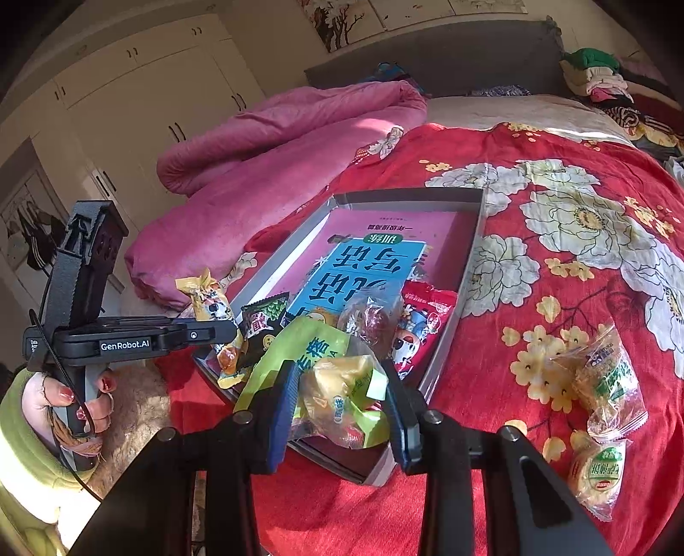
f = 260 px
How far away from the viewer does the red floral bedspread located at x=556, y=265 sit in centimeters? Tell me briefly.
17.0 centimetres from the camera.
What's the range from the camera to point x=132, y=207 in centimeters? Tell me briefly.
153.8 centimetres.
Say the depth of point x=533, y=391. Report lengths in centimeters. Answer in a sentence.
I'd estimate 12.4 centimetres.
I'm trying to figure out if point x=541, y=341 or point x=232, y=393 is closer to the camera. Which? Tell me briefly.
Point x=541, y=341, it seems.
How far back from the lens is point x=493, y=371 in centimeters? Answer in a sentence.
I'd estimate 14.8 centimetres.
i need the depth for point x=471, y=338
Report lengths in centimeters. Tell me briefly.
Roughly 17.6 centimetres.
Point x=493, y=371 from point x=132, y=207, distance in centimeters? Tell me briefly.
Close to 239.1 centimetres.
